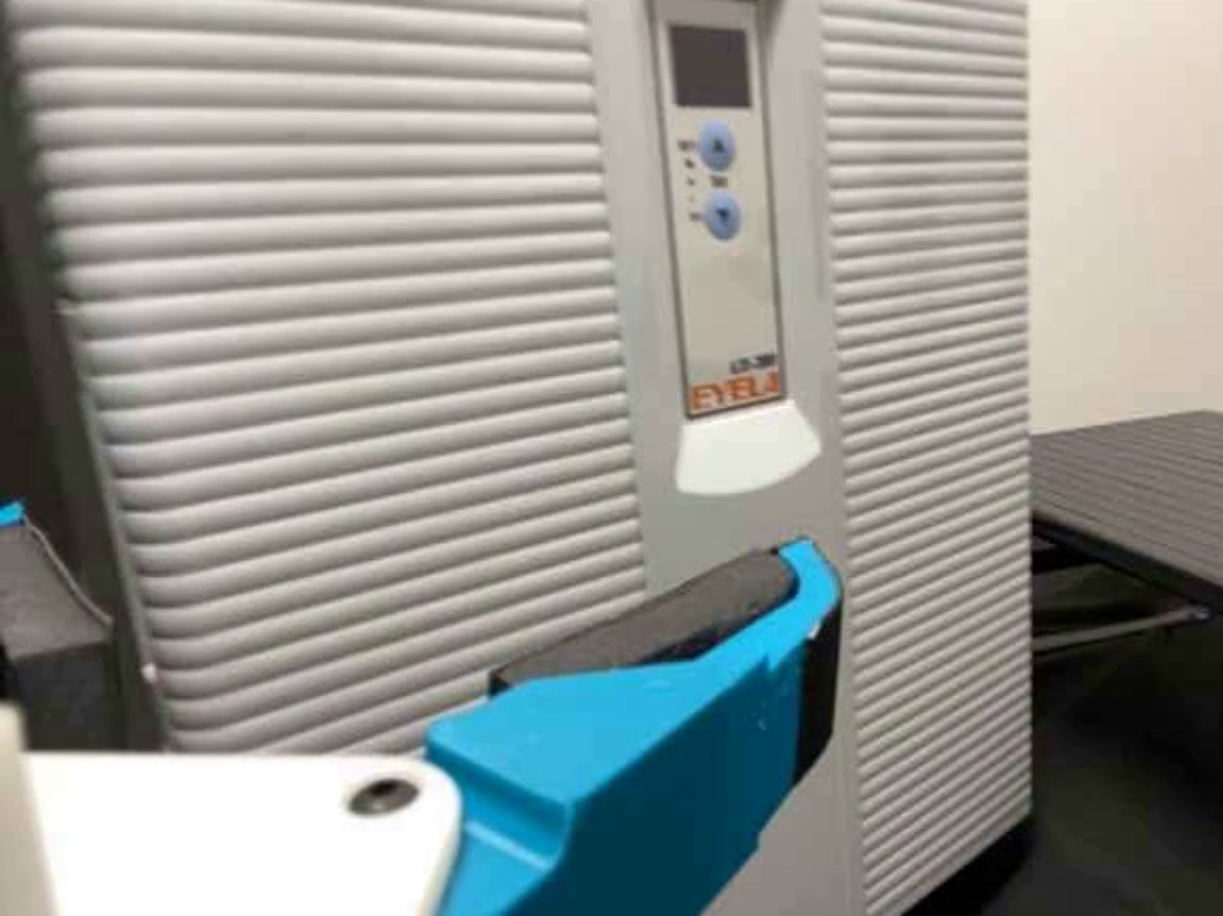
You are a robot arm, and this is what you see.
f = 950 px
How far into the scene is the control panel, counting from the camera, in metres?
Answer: The control panel has a depth from the camera of 0.264 m.
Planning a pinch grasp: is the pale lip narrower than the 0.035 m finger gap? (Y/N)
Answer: Y
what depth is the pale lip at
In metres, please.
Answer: The pale lip lies at roughly 0.275 m from the camera.
